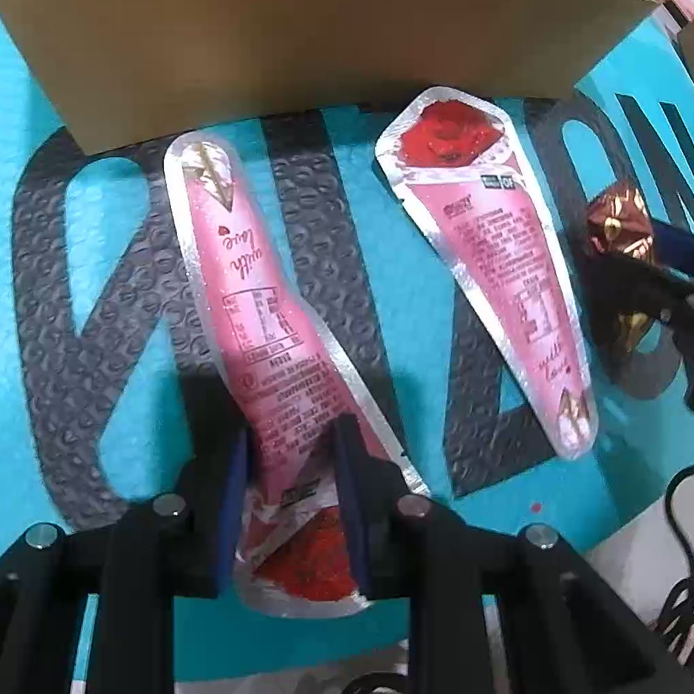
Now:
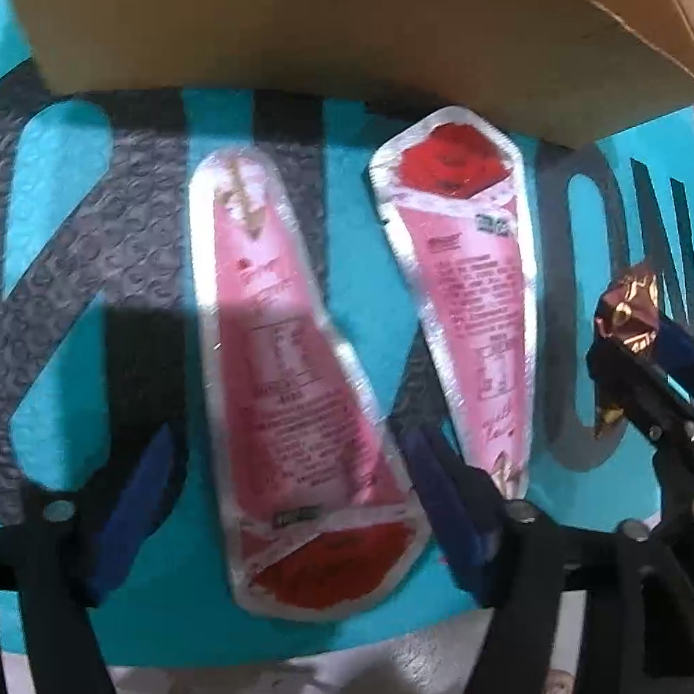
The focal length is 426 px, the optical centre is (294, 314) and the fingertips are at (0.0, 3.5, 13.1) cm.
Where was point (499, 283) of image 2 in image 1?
[518, 231]
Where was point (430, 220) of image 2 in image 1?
[440, 190]
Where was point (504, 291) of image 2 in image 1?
[524, 238]
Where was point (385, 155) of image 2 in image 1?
[385, 143]
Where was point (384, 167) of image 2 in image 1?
[388, 154]
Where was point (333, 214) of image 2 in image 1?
[354, 205]
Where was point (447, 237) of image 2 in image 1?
[459, 201]
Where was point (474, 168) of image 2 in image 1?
[468, 136]
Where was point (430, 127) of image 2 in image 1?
[418, 110]
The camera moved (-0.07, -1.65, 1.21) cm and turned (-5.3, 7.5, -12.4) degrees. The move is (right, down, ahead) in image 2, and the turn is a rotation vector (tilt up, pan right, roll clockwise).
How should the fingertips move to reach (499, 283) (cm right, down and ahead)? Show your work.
Same point in image 1: (518, 231)
Lens distortion: large, but it mostly cancels out here
Corrected for the turn = (518, 231) rotated by (5.3, -7.5, 12.4) degrees = (470, 238)
Parallax in y = 238 − 283 = -45 px
Pixels from centre = 238 − 314 = -76 px
Depth = (focal length × move down − pixels from centre × move ahead) ÷ parallax = (426 × (-1.65) − (-76) × 1.21) ÷ (-45) = (-702.9 − (-91.96)) ÷ (-45) = -610.94 ÷ (-45) = 13.6 cm
Right of the camera ≈ 7.2 cm
Down from the camera ≈ -1.1 cm
Offset = (right, down, depth) − fingertips = (7.2, -1.1, 13.6) − (0.0, 3.5, 13.1) = (7.2, -4.6, 0.5) cm
Would closing now pinch that exact spot? no
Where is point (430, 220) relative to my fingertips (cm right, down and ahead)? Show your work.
Same point in image 1: (440, 190)
Lens distortion: large, but it mostly cancels out here
Corrected for the turn = (440, 190) rotated by (5.3, -7.5, 12.4) degrees = (410, 180)
Parallax in y = 180 − 220 = -40 px
Pixels from centre = 180 − 314 = -134 px
Depth = (focal length × move down − pixels from centre × move ahead) ÷ parallax = (426 × (-1.65) − (-134) × 1.21) ÷ (-40) = (-702.9 − (-162.14)) ÷ (-40) = -540.76 ÷ (-40) = 13.5 cm
Right of the camera ≈ 4.6 cm
Down from the camera ≈ -3.1 cm
Offset = (right, down, depth) − fingertips = (4.6, -3.1, 13.5) − (0.0, 3.5, 13.1) = (4.6, -6.6, 0.4) cm
Would closing now pinch that exact spot? no
